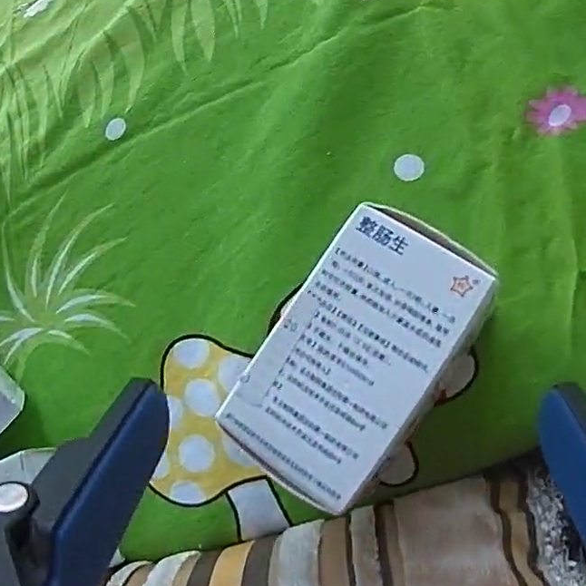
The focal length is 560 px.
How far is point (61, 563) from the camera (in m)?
0.062
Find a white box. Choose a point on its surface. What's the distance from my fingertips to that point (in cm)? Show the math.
Where the fingertips would meet: at (359, 386), depth ≈ 12.9 cm
White box: at (348, 370), depth ≈ 12.6 cm
Forward = object depth − fingertip depth = 12.6 − 12.9 = -0.3 cm
Right of the fingertips ≈ -0.3 cm
Down from the fingertips ≈ -0.5 cm
Total distance = √(forward² + right² + down²) = √((-0.3)² + (-0.3)² + (-0.5)²) = 0.7 cm
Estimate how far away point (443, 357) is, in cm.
12.2
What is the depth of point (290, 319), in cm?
13.2
